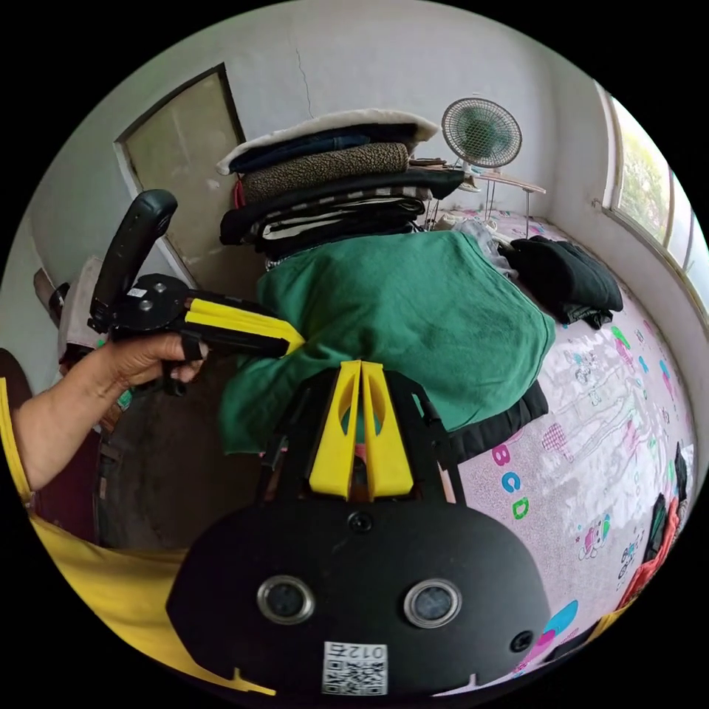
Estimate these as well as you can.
Out of the surface at [528, 430] and the surface at [289, 483], the one further from the camera is the surface at [528, 430].
The surface at [314, 442] sits 7 cm from the camera.
Comparing the surface at [507, 445] and the surface at [374, 274], the more distant object is the surface at [507, 445].
Between the surface at [345, 463] and the surface at [278, 221], the one lying at greater depth is the surface at [278, 221].
The vector from the surface at [278, 221] to the surface at [345, 463] has a length of 52 cm.
From the surface at [528, 430] to the surface at [314, 442] it is 49 cm.
